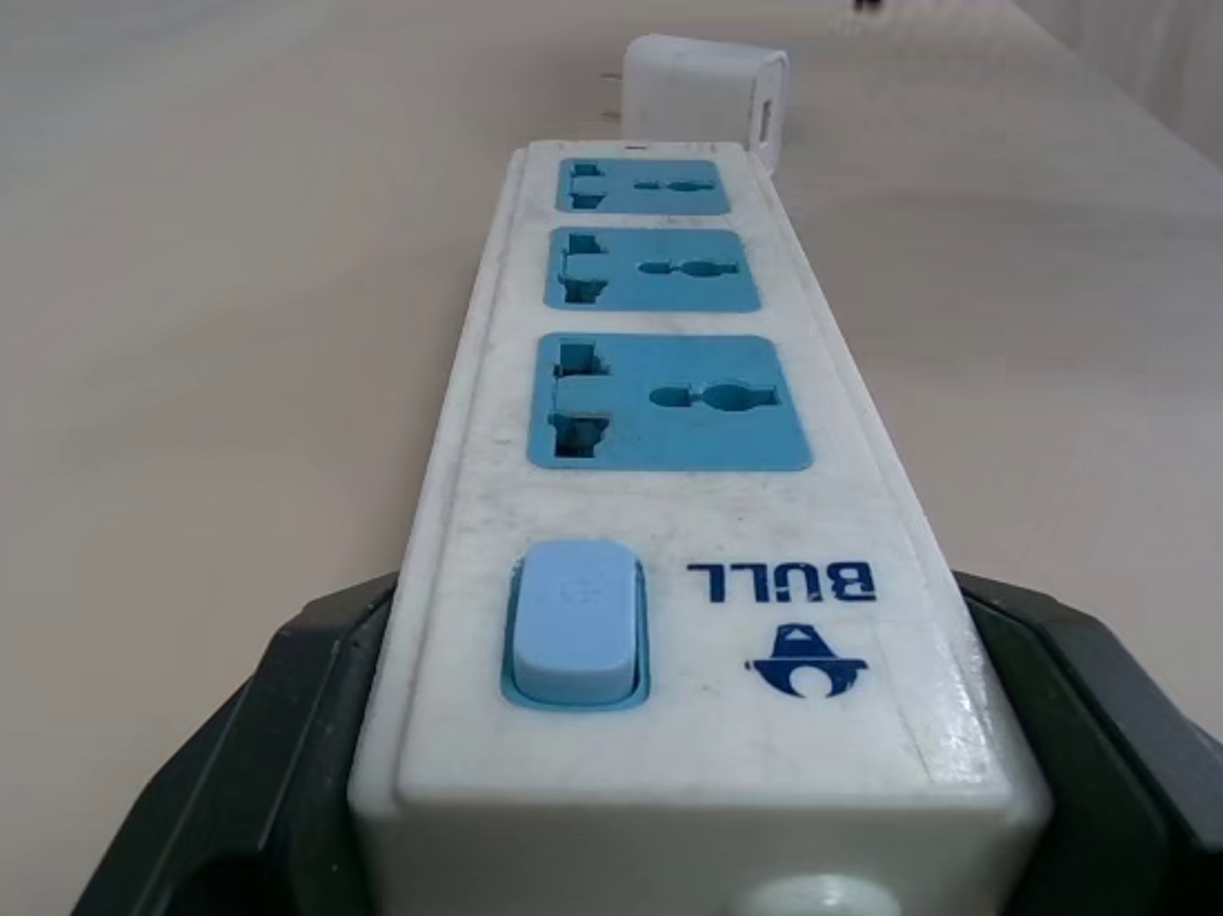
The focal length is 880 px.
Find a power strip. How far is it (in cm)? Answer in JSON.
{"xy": [677, 510], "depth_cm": 9.3}
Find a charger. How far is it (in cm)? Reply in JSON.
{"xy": [706, 92], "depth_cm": 25.0}
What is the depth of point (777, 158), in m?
0.276
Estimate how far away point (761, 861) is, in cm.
7.1
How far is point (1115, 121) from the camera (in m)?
0.308
